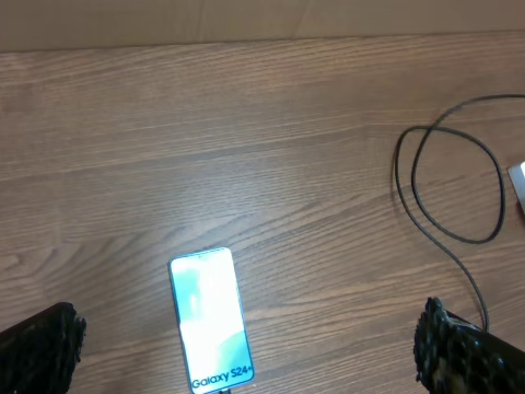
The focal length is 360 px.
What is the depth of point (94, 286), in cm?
40.7
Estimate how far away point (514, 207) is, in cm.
58.0
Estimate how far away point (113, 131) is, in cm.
45.3
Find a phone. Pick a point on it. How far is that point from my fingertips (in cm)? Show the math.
Where the fingertips would meet: at (250, 323), depth: about 9.5 cm
Phone: at (202, 274), depth: about 43.1 cm
Forward = object depth - fingertip depth = 43.1 - 9.5 = 33.6 cm
Right of the fingertips: about -6.1 cm
Down from the fingertips: about 5.9 cm
Distance = sqrt(forward^2 + right^2 + down^2) = sqrt(33.6^2 + (-6.1)^2 + 5.9^2) = 34.7 cm
